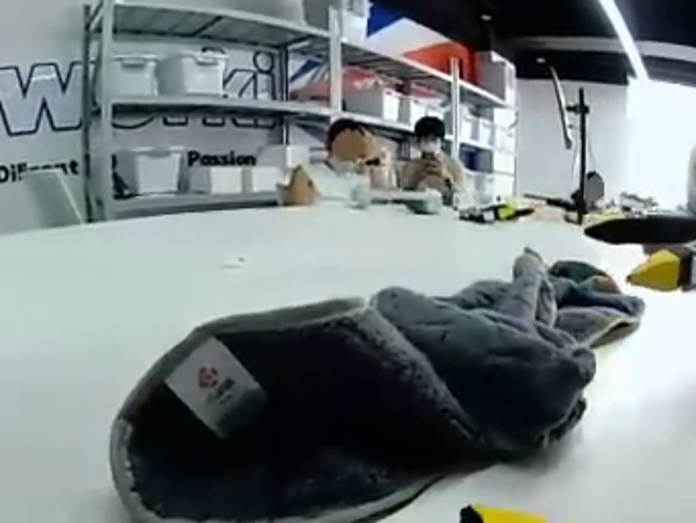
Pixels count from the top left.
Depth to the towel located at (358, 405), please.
18.5 cm.

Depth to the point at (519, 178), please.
556.5 cm.

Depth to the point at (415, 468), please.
18.6 cm.

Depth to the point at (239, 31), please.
251.9 cm.

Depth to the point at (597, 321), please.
40.0 cm.

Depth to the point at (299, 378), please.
18.0 cm.

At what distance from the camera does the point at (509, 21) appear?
414.9 cm.

